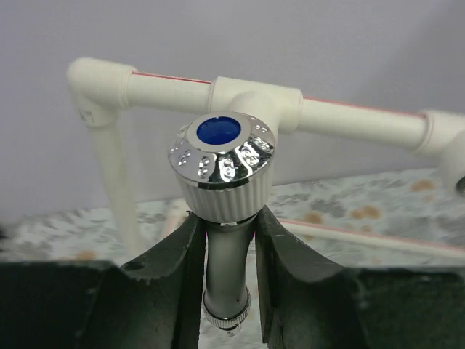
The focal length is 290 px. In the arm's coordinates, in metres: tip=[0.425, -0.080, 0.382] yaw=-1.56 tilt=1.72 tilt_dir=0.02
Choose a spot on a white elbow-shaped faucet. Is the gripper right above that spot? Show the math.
White elbow-shaped faucet: pixel (220, 155)
Spot straight below the gripper: (233, 212)
Error right in the image ≈ -0.007 m
Error up in the image ≈ -0.023 m, ignoring height (the point only appears above the landing spot because of the viewpoint)
Image right, in the arm's axes = (cos(yaw), sin(yaw)) = (cos(-1.56), sin(-1.56)) = (0.011, -1.000)
Image up, in the arm's axes = (-sin(yaw), cos(yaw)) = (1.000, 0.011)
Move = error right × image right + error up × image up = -0.007 × (0.011, -1.000) + (-0.023) × (1.000, 0.011) = (-0.023, 0.007) m
Goal = tip + move = (0.425, -0.080) + (-0.023, 0.007) = (0.402, -0.073) m
Distance to move = √((-0.023)² + 0.007²) = 0.024 m
Lined up (within 0.02 m)? 0.024 ≥ 0.02, so no
